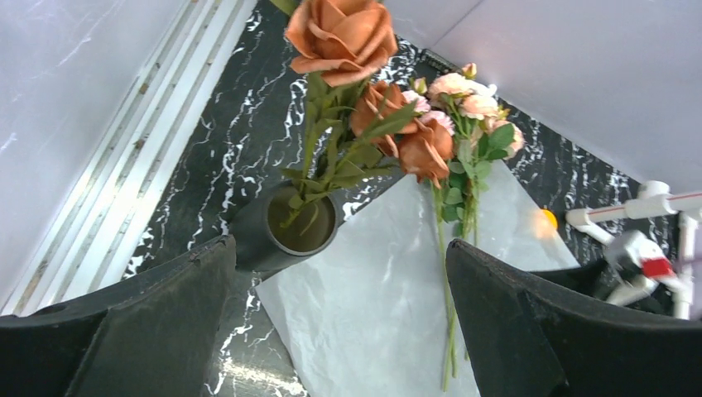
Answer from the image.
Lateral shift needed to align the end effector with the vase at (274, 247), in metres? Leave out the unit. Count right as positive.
-0.060

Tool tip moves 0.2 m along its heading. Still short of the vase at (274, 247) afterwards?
no

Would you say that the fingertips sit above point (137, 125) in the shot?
no

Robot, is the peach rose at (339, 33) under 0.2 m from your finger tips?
yes

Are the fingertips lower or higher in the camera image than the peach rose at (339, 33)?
lower

